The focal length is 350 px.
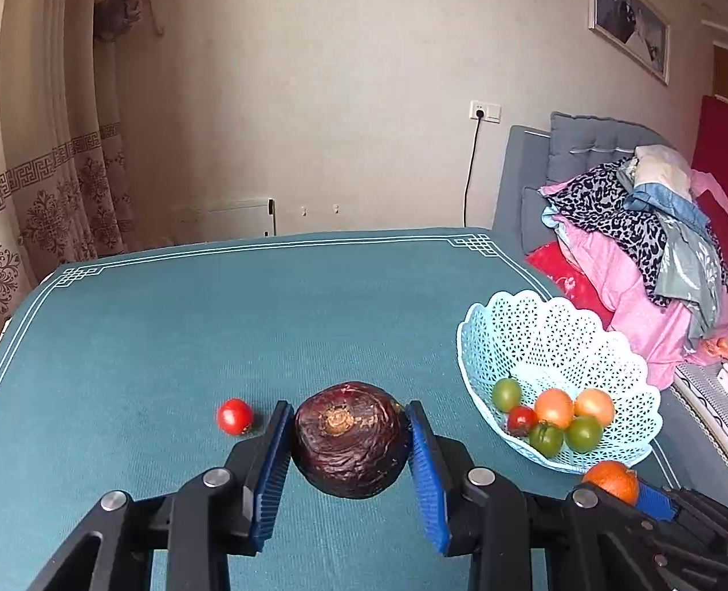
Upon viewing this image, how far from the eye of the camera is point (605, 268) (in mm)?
1166

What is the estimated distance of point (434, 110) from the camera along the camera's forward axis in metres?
1.386

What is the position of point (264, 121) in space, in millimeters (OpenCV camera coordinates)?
(-375, -686, 1221)

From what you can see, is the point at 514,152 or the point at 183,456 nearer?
the point at 183,456

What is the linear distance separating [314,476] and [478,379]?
239mm

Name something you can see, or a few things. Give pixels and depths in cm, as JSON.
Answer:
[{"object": "dark purple wrinkled fruit", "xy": [350, 441], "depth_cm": 9.9}, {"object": "teal table", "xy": [178, 338], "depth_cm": 33.3}, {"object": "basket", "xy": [539, 326], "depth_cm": 35.6}, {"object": "small red tomato", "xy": [234, 416], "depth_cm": 24.6}]

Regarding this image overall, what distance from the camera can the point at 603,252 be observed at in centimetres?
117.5

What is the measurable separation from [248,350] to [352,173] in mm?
1264

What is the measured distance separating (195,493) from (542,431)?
257 mm

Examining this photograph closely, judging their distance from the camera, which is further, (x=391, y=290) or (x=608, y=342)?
(x=391, y=290)

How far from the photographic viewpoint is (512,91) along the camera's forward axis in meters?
1.407

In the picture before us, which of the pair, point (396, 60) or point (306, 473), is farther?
point (396, 60)

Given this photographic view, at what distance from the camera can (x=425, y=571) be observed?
18.0cm

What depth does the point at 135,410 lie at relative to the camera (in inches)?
9.91

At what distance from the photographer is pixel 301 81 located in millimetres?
1174

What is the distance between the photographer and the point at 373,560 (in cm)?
18.5

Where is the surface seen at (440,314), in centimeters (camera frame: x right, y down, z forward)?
(9.1, 2.1, 41.2)

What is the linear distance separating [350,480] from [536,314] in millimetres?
329
